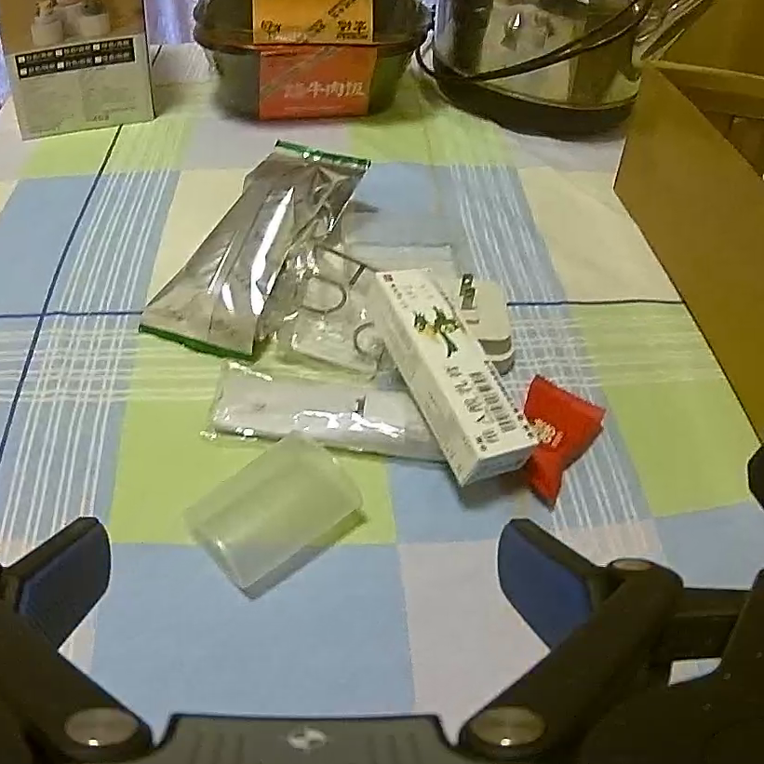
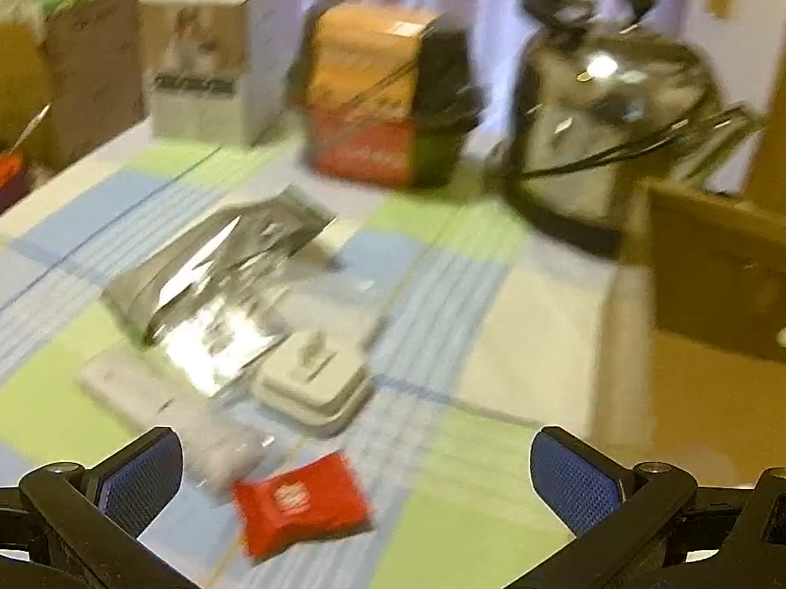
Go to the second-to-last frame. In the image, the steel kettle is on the right.
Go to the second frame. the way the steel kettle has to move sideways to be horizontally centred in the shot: left.
